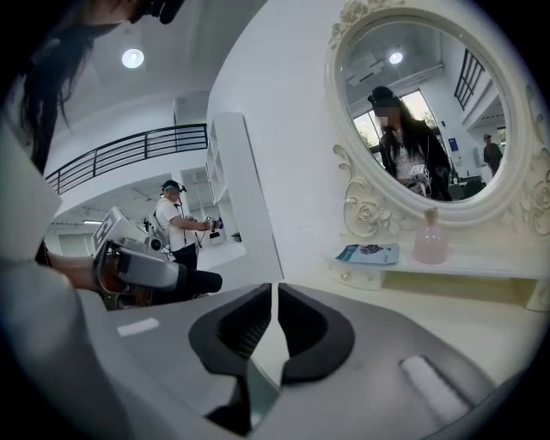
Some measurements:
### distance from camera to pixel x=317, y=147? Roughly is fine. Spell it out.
forty-four centimetres

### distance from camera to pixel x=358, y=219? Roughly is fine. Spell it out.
thirty-six centimetres

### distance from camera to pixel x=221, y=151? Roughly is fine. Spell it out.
eighty-five centimetres

